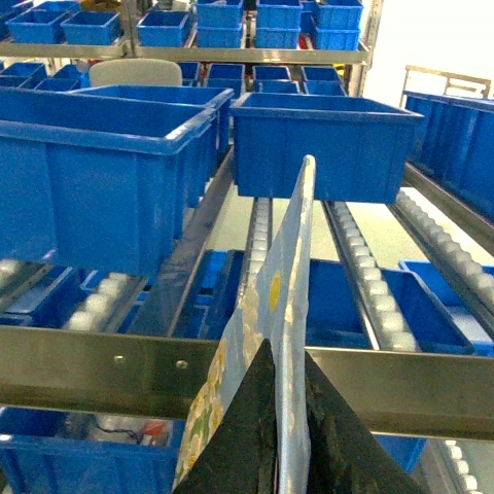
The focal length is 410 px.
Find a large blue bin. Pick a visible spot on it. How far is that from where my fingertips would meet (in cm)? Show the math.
Where the fingertips would meet: at (281, 351), depth ≈ 10.1 cm
Large blue bin: at (357, 138), depth ≈ 74.3 cm
Ahead = object depth − fingertip depth = 74.3 − 10.1 = 64.2 cm
Right of the fingertips ≈ 19.3 cm
Down from the fingertips ≈ -23.9 cm
Total distance = √(ahead² + right² + down²) = √(64.2² + 19.3² + (-23.9)²) = 71.2 cm
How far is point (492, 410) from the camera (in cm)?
36.9
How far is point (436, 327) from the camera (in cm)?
88.4
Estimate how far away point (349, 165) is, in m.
0.77
